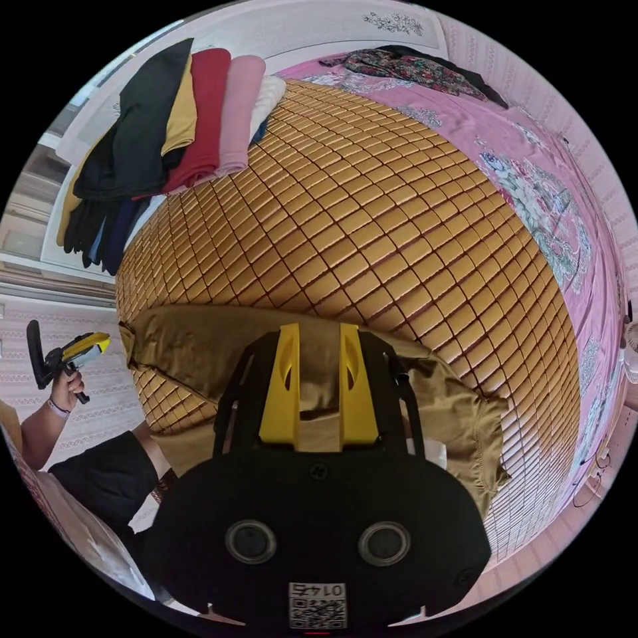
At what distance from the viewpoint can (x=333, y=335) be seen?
7.80 inches

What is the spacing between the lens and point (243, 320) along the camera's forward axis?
0.703 feet

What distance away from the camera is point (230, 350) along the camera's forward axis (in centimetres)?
21.7

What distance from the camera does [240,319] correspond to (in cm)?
21.5

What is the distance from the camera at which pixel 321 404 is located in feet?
0.620
